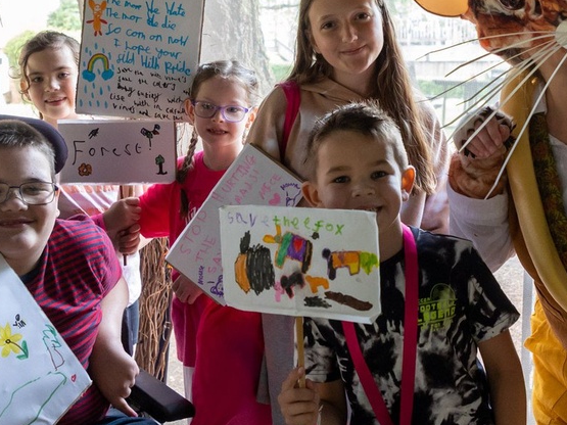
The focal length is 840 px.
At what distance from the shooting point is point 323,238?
1.23 m

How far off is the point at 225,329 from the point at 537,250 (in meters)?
0.91

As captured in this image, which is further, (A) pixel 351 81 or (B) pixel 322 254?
(A) pixel 351 81

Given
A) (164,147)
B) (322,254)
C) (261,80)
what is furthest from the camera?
(261,80)

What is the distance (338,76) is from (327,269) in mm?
904

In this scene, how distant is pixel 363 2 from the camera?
1.92m

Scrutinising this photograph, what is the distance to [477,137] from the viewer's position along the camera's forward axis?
4.94 ft

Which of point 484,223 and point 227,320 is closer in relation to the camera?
point 484,223

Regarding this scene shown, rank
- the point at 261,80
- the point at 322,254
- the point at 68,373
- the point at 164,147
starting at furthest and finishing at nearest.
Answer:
the point at 261,80 > the point at 164,147 > the point at 68,373 > the point at 322,254

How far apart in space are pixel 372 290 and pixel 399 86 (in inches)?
35.4

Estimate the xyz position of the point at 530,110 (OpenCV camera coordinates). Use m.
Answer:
(0.47, -0.19, 1.56)

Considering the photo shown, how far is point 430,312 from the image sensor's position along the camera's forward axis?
59.8 inches

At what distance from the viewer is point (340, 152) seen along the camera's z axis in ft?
4.96

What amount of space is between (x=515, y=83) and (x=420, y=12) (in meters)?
1.70

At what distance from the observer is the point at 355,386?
1562 mm

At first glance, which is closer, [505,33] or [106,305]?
[505,33]

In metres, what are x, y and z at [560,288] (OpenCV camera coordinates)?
(0.51, 0.14, 1.51)

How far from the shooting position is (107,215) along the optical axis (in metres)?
2.36

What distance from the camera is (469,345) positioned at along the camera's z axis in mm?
1528

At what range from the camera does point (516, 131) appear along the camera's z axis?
1.54 m

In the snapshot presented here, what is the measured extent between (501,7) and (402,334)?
2.00ft

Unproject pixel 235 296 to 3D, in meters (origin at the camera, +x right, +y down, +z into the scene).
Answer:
(-0.07, 0.13, 1.33)

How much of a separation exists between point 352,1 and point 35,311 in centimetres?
96
